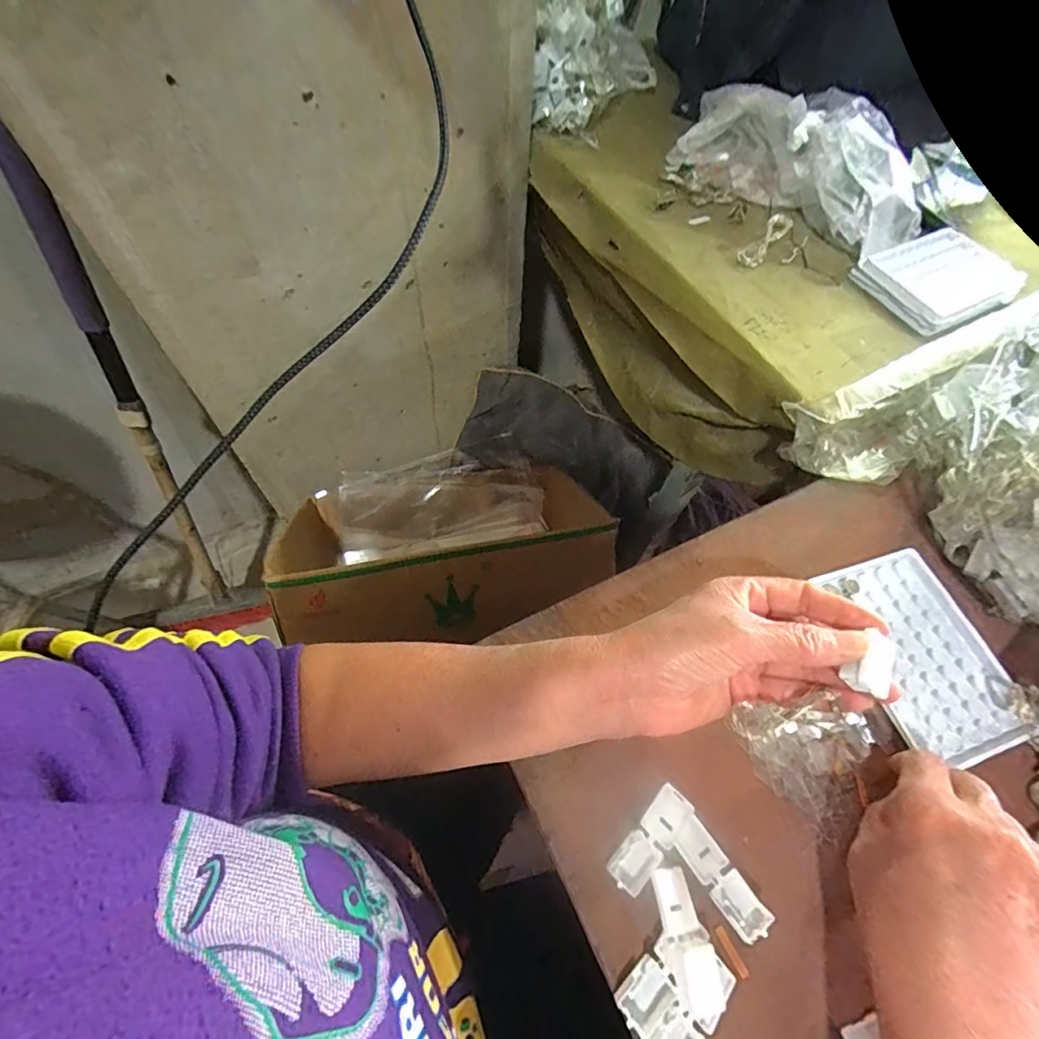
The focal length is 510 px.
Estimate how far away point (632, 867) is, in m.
0.260
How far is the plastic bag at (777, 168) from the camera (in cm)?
49.8
